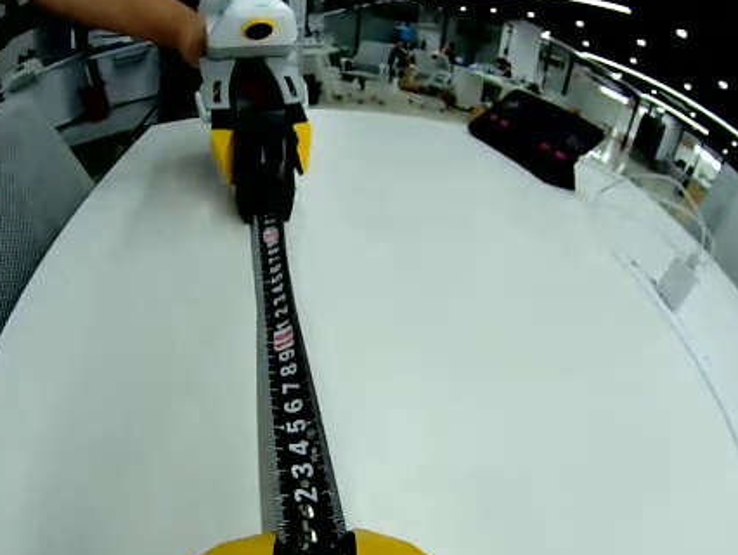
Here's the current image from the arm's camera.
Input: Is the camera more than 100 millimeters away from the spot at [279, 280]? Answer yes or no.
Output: Yes
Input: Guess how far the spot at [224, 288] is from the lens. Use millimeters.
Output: It's about 201 millimeters away.
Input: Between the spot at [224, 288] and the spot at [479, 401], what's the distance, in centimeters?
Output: Straight line: 15.3 centimeters.
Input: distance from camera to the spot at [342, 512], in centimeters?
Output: Maybe 10.8 centimeters.
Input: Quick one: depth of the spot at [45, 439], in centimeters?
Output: It's 10.9 centimeters away.
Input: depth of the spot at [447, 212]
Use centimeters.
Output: About 32.7 centimeters.
